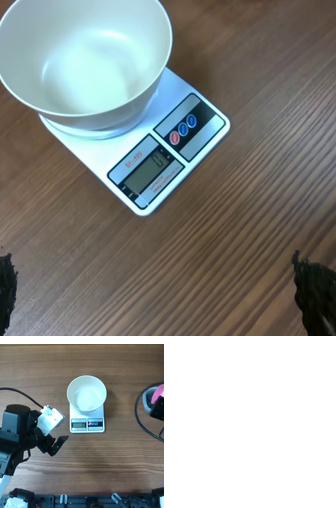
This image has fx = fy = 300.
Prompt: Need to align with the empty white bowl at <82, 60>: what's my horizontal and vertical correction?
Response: Left by 9.1 centimeters, up by 3.2 centimeters.

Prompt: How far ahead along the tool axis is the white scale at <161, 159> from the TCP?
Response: About 23.2 centimeters.

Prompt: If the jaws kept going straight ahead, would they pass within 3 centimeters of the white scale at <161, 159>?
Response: No.

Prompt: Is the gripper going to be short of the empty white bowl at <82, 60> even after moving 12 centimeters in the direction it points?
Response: Yes.

